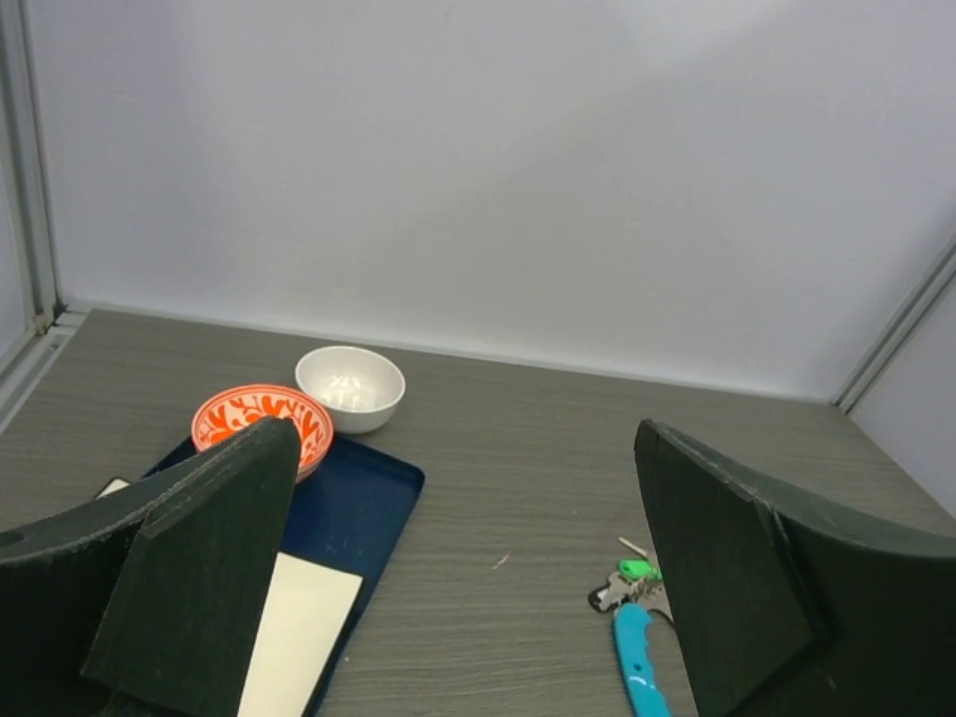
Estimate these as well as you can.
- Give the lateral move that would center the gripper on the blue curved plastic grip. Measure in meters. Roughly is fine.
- Looks like 0.13m to the right.
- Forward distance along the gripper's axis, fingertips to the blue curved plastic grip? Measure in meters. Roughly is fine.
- It's 0.07m.
